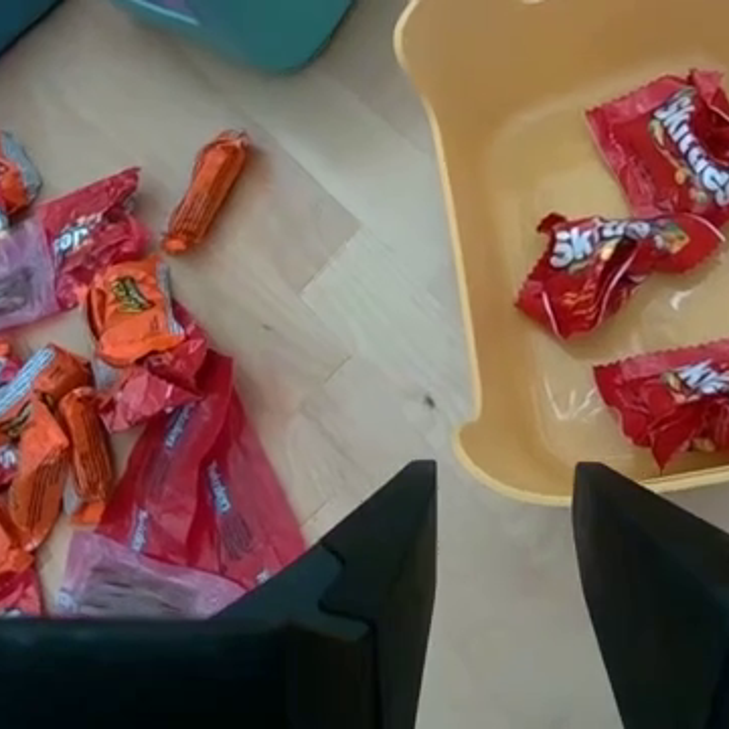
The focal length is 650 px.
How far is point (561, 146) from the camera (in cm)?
29.6
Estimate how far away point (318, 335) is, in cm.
31.7
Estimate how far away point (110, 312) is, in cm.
32.7
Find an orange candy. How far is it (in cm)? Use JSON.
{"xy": [221, 160], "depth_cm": 34.4}
